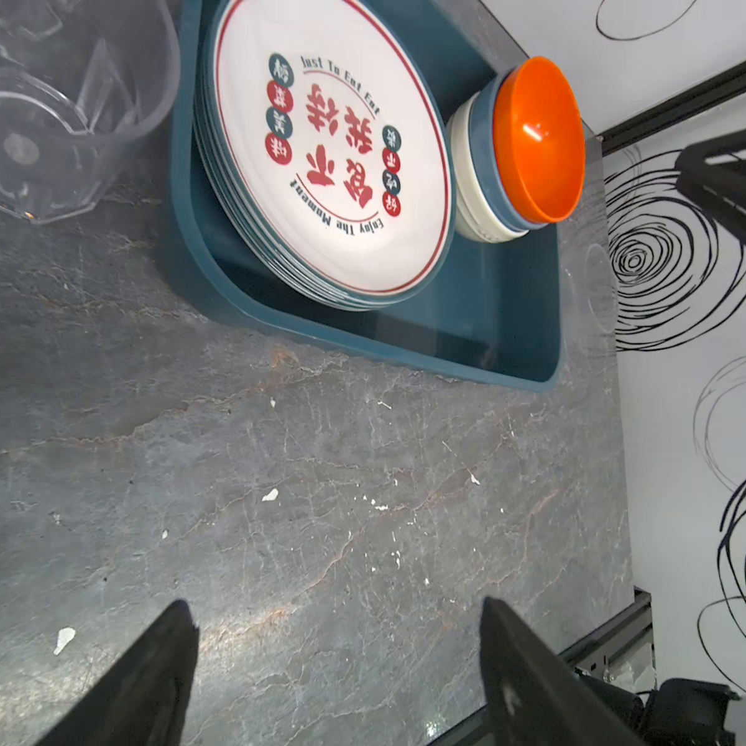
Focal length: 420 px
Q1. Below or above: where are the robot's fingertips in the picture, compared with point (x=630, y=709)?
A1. above

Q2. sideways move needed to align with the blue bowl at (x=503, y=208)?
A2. 13.3 cm right

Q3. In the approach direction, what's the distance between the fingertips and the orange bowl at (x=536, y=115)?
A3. 33.6 cm

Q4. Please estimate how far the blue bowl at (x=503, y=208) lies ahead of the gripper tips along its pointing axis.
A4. 28.7 cm

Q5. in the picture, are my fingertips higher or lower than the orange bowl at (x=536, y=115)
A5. lower

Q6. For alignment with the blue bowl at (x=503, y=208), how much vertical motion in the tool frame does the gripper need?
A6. 5.3 cm up

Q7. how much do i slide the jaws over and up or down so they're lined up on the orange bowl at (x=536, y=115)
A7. 16.7 cm right, then 11.6 cm up

